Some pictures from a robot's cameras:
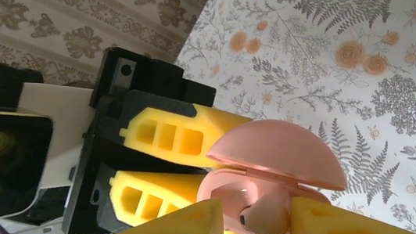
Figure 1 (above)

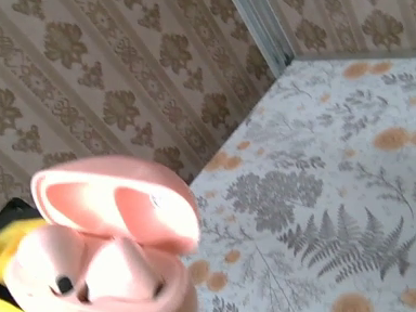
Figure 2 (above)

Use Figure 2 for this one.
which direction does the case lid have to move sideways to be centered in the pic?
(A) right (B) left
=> (A) right
